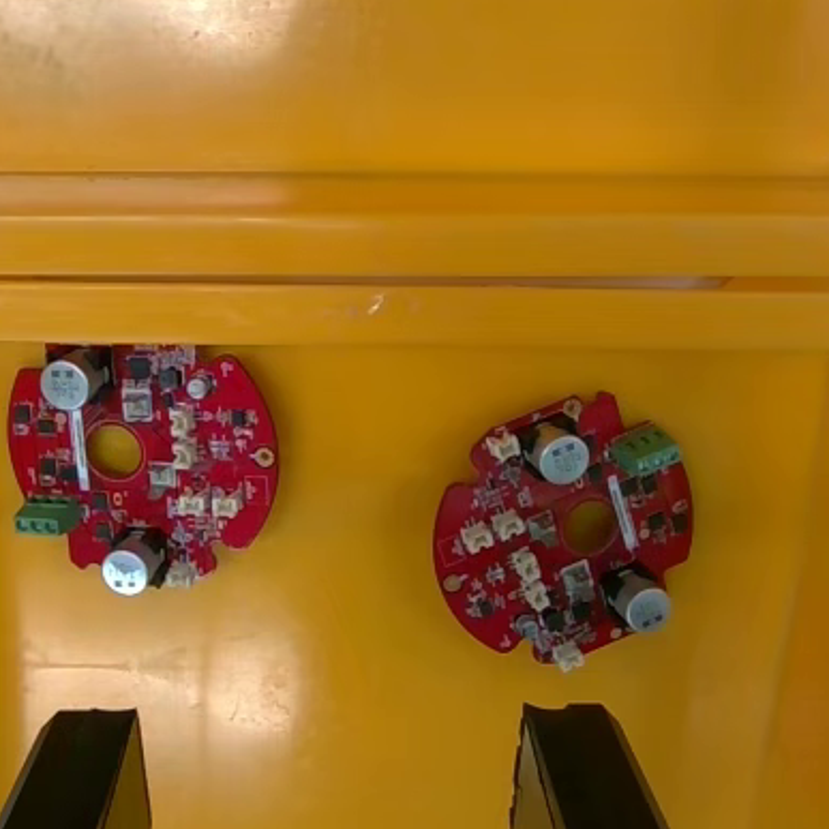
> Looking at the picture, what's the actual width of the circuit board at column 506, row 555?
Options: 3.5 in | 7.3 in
3.5 in
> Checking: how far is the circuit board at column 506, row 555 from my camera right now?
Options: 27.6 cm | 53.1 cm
27.6 cm
